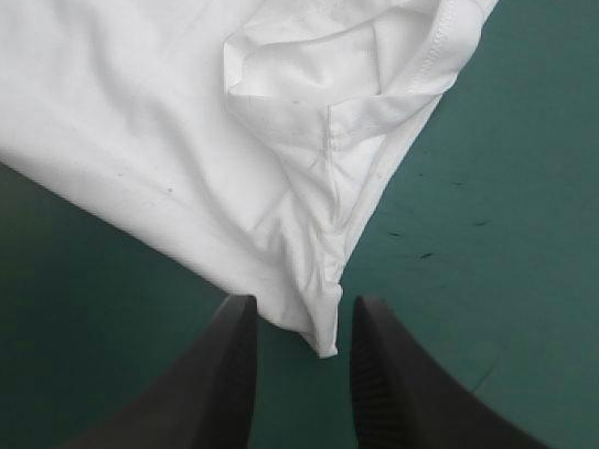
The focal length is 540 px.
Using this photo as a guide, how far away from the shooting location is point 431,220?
11.15 inches

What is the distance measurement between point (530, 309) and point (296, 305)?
117 millimetres

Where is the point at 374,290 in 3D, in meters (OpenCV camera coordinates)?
(0.038, 0.034, 0.281)

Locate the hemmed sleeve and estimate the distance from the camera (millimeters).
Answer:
(387,107), 267 millimeters

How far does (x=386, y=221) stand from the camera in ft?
0.93

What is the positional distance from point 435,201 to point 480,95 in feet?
0.21

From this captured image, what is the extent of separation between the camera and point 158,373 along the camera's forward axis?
0.28 metres

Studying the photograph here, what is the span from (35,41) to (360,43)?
0.581 ft

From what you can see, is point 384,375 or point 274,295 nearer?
point 384,375

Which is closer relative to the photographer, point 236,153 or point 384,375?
point 384,375

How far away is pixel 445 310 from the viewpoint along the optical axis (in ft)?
0.91

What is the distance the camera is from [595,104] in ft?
0.94

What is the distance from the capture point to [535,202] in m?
0.28

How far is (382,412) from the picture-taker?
3.54 inches

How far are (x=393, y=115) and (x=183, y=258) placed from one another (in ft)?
0.42

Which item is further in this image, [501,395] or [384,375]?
[501,395]

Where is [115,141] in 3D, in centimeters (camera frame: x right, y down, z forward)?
(-9.8, -4.4, 28.8)

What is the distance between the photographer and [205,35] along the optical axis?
29.7 cm

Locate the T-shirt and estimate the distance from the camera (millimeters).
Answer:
(111, 85), 293 millimeters
